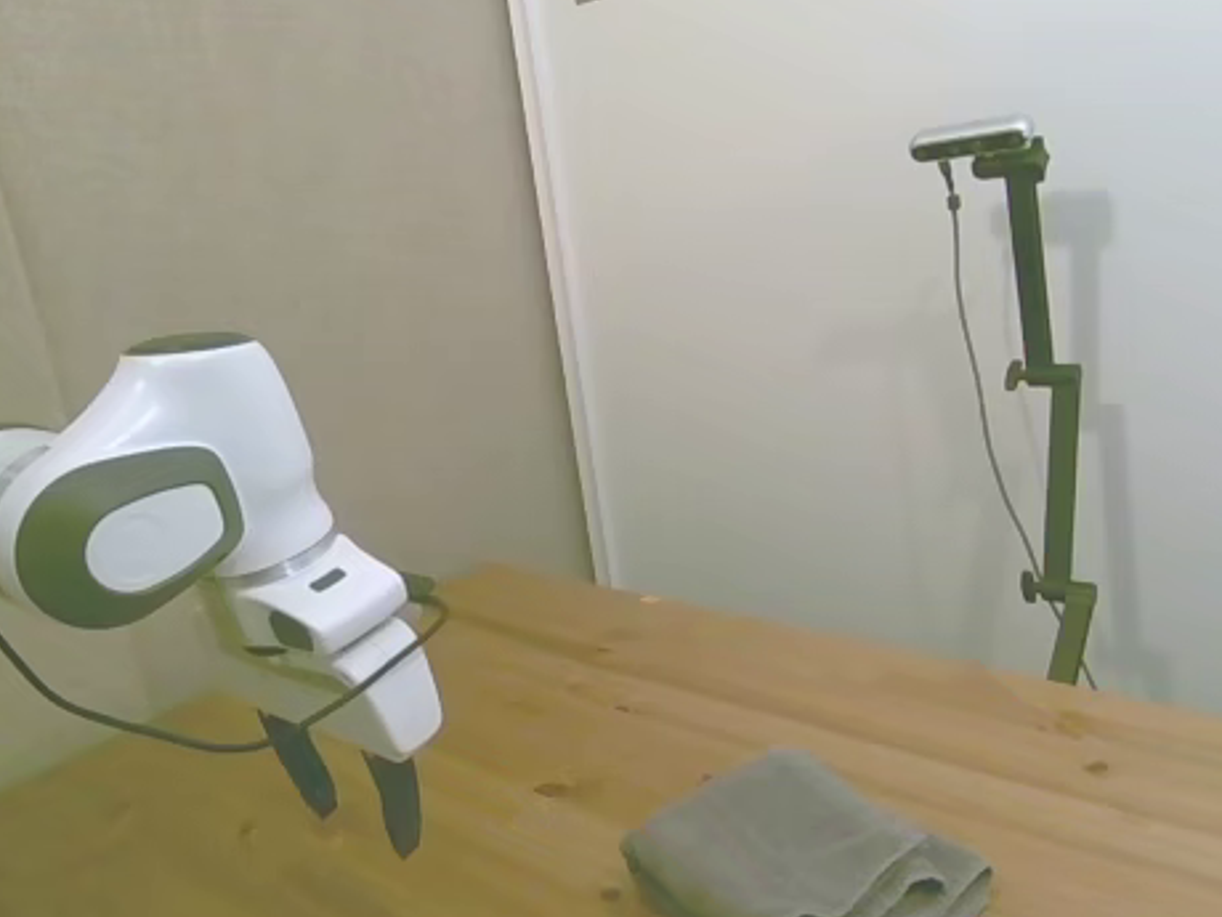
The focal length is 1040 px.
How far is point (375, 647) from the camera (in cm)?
59.5
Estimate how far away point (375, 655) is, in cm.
59.2
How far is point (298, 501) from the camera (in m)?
0.60
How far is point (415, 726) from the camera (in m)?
0.61
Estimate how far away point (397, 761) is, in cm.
65.1
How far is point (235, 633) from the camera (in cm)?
61.1
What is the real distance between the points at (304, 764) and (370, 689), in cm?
17.1
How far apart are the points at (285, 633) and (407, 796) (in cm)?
14.9
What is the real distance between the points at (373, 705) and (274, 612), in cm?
7.6
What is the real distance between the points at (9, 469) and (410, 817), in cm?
31.9
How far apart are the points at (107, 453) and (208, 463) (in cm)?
4.7
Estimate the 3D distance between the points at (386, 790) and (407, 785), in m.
0.02
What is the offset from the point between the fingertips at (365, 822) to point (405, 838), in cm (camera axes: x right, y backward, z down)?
3.5, 3.4, -0.2
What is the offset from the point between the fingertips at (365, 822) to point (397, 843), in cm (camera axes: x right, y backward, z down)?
3.1, 3.9, -0.1
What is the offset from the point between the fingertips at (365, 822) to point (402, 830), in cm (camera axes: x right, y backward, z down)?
3.4, 3.9, -0.9
